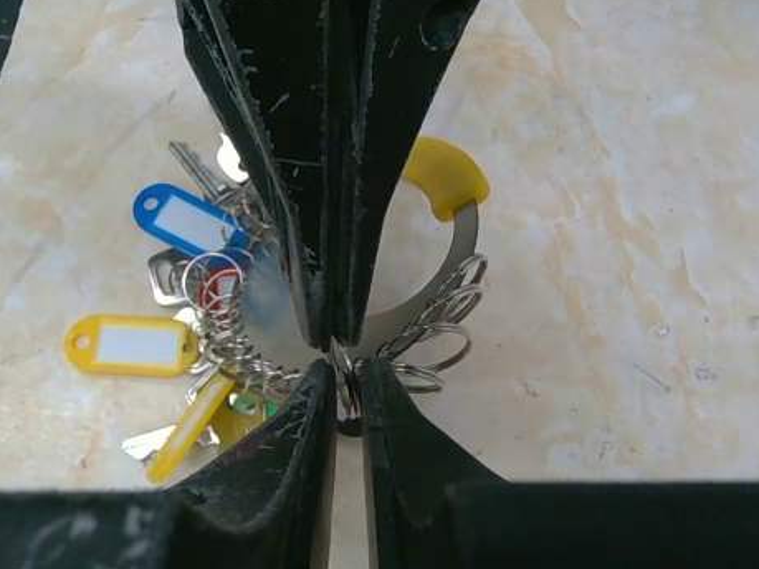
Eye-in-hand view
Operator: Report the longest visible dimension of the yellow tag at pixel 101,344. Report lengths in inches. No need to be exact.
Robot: around 2in
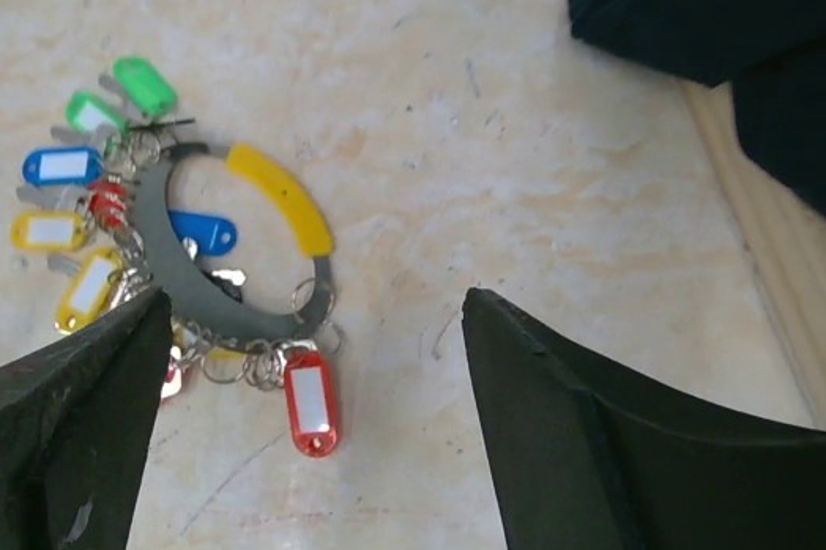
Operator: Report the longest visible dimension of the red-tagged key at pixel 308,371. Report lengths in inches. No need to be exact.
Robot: around 2in
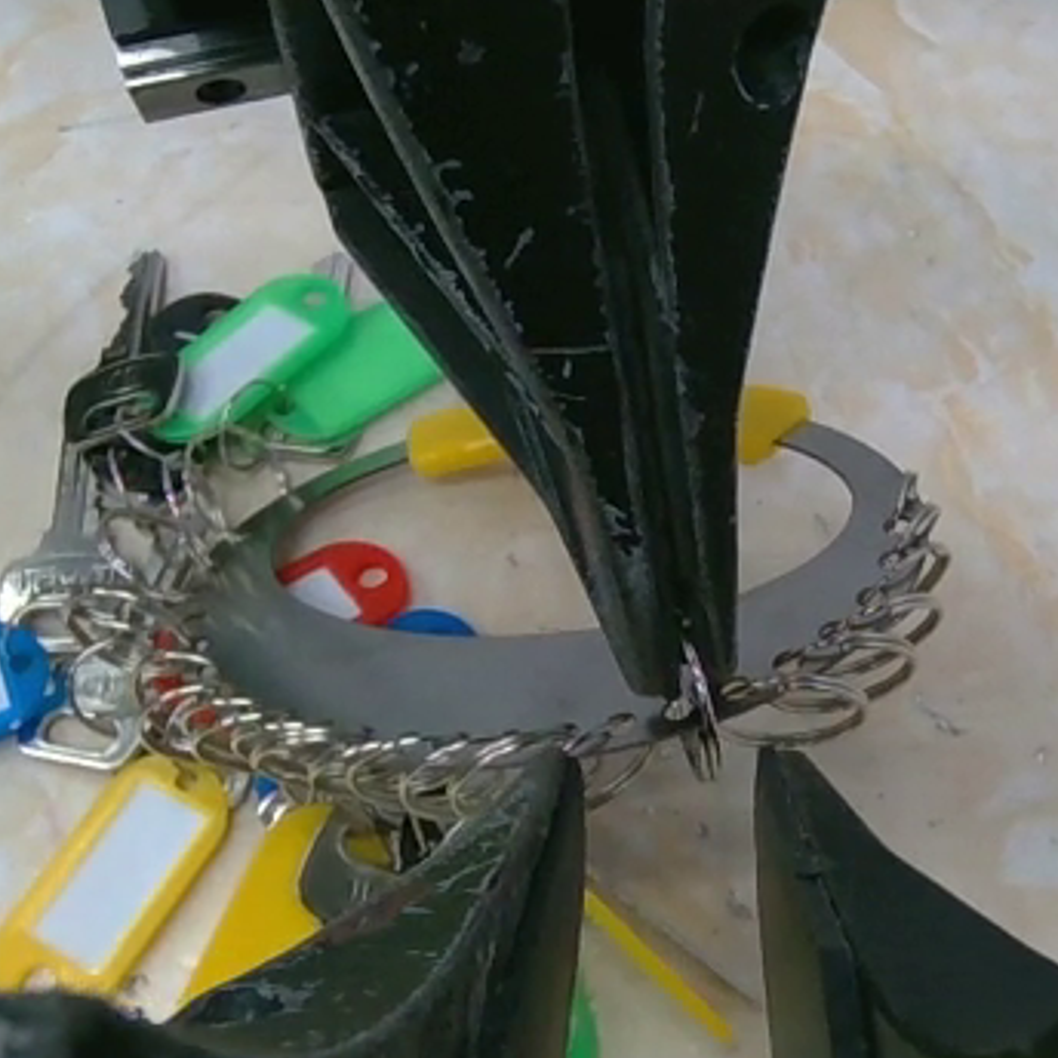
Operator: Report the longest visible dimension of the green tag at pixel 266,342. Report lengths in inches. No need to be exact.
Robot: around 2in
